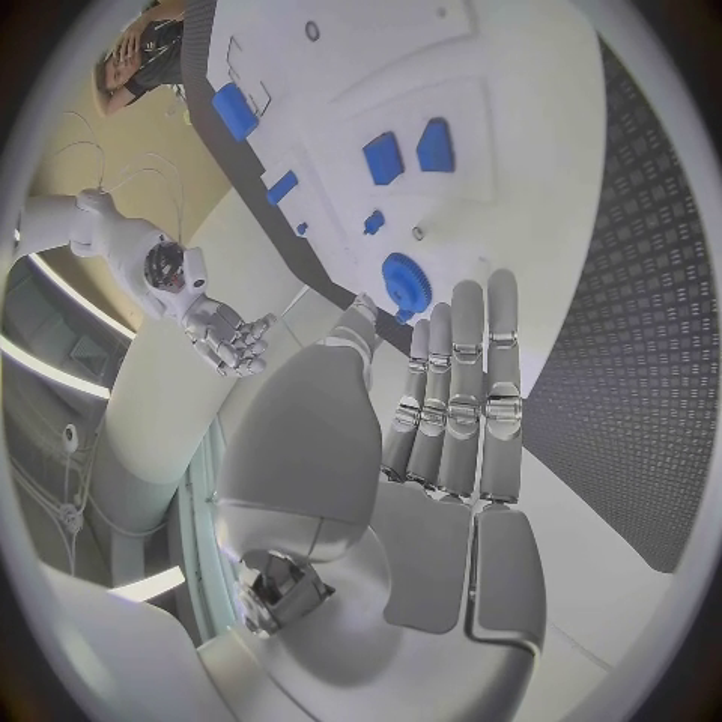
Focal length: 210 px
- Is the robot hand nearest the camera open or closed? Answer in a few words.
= It is open.
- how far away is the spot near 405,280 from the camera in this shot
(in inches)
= 7
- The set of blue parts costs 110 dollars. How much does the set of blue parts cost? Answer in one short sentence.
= The set of blue parts costs 110 dollars.
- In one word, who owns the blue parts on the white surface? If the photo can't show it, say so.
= Unknown
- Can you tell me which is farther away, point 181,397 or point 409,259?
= point 181,397
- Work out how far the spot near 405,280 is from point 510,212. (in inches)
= 4
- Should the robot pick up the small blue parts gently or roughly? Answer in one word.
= Gently
